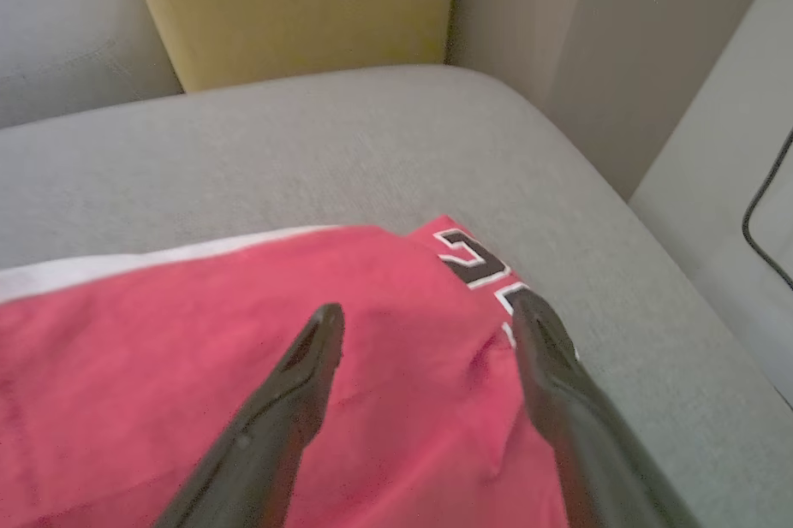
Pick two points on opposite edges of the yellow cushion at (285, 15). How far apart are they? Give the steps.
True span ≈ 29.9 cm
Opposite edges: (152, 15), (448, 15)
Span in pixels = 448 - 152 = 296 px
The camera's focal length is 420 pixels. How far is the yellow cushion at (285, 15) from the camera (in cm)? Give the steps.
Distance from the camera = focal length · true span / span in pixels = 420 · 29.9 / 296 = 42.4 cm
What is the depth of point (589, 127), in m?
0.470
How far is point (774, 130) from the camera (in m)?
0.422
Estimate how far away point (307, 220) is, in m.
0.258
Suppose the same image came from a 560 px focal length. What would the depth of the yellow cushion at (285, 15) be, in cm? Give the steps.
Distance from the camera = focal length · true span / span in pixels = 560 · 29.9 / 296 = 56.6 cm
